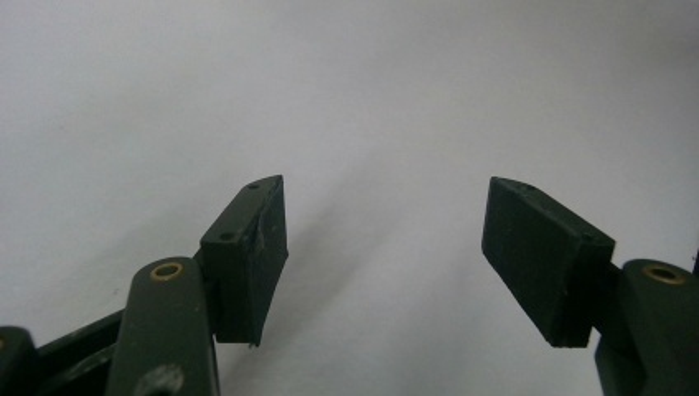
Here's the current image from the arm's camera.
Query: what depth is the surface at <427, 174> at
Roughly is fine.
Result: 16 cm
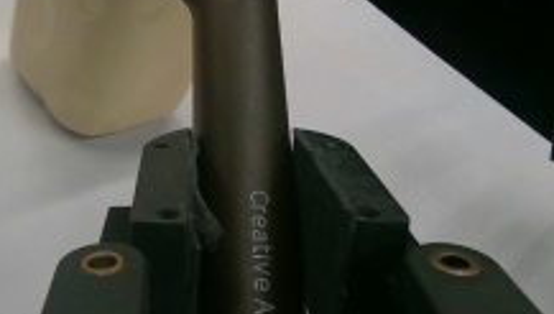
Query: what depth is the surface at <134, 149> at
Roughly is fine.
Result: 30 cm
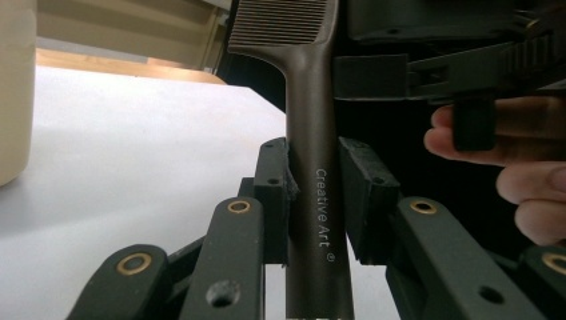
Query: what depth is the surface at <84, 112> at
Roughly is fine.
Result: 25 cm
